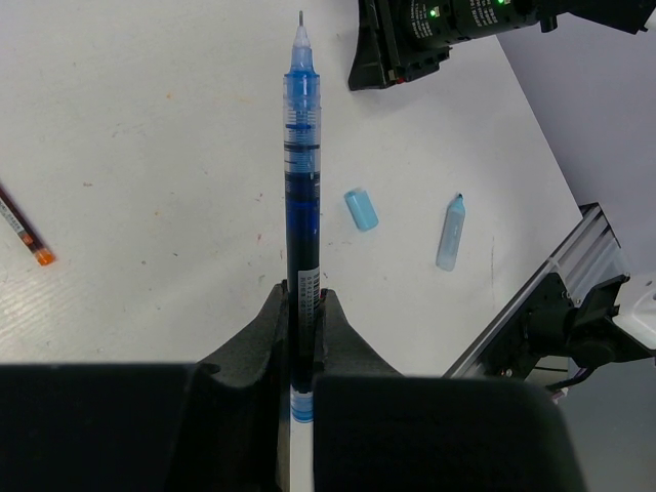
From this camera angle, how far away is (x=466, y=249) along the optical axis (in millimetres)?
516

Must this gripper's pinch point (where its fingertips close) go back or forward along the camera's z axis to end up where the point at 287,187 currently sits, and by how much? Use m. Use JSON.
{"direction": "back", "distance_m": 0.039}

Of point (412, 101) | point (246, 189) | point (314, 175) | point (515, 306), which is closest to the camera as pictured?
point (314, 175)

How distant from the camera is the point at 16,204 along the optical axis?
0.295 meters

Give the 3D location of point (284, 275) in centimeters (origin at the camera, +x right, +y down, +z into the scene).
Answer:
(-4.1, 2.6, 39.1)

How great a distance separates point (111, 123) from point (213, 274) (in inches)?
6.02

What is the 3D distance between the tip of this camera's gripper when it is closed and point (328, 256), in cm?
26.8

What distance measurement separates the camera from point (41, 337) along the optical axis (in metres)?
0.291

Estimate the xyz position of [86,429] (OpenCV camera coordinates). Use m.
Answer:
(-0.019, 0.014, 0.032)

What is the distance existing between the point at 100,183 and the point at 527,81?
0.651 meters

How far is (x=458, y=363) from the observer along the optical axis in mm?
483

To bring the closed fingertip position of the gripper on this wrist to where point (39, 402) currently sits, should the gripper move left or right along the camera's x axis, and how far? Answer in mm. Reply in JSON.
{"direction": "left", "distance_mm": 18}

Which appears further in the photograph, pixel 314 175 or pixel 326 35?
pixel 326 35

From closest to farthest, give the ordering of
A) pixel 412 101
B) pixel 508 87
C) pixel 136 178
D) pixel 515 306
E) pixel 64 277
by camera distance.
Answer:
pixel 64 277 < pixel 136 178 < pixel 412 101 < pixel 515 306 < pixel 508 87

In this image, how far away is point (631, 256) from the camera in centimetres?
68.7

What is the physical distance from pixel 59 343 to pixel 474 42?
625mm

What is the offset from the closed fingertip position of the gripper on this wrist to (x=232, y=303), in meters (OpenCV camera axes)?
(-0.079, 0.032, 0.213)

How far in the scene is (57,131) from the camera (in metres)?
0.314

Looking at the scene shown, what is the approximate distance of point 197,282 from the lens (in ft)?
1.150

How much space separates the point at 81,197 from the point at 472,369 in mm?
449

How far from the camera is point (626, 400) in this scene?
2.108 feet

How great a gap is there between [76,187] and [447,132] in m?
0.429

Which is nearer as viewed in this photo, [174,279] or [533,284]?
[174,279]

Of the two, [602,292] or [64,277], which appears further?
[602,292]

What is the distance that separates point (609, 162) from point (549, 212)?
135mm

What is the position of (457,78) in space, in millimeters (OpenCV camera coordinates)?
(182, -236, 552)

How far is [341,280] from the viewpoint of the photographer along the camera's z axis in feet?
1.379
